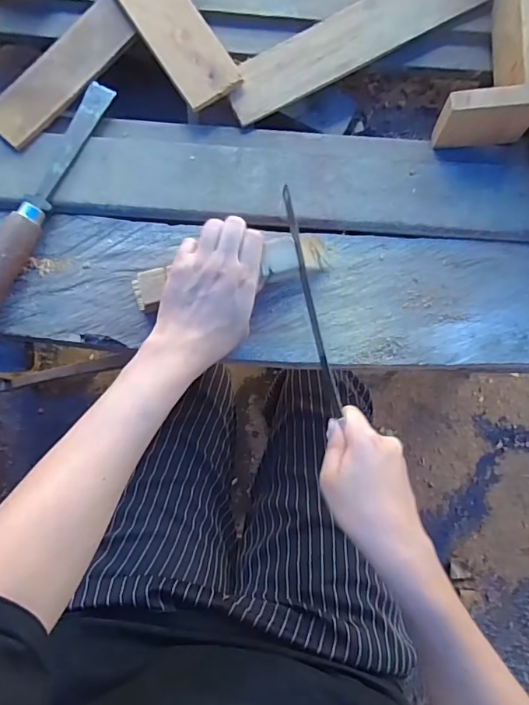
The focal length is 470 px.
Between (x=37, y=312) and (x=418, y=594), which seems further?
(x=37, y=312)

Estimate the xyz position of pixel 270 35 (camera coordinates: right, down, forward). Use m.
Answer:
(0.004, -0.303, 0.469)

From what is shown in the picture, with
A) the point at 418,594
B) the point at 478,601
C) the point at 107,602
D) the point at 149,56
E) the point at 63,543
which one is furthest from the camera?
the point at 478,601

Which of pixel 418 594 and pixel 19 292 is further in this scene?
pixel 19 292

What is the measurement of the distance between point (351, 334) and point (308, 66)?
0.250 m

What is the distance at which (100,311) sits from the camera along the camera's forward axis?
1.389 feet

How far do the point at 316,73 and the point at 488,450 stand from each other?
38.24 inches

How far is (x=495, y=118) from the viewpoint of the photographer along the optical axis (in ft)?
1.398

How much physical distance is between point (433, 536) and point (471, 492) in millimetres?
138

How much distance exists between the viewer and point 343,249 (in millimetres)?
447

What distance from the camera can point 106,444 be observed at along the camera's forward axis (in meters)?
0.301

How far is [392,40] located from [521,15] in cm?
10.6

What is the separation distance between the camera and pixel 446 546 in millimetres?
1086

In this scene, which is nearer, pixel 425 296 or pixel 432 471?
pixel 425 296

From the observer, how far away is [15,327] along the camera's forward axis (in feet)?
1.363

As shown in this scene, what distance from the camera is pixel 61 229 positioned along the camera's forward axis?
42.3cm

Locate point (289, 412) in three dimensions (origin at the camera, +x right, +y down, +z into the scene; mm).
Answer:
(30, 73, 568)

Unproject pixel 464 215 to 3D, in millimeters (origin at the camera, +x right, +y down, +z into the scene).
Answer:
(184, -126, 452)

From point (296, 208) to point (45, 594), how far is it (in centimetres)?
36.2

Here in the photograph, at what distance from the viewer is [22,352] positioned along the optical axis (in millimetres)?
486

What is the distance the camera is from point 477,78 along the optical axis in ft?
1.602

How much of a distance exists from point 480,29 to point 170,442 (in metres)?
0.516

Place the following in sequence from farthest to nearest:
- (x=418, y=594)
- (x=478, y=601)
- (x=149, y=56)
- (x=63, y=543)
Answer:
1. (x=478, y=601)
2. (x=149, y=56)
3. (x=418, y=594)
4. (x=63, y=543)
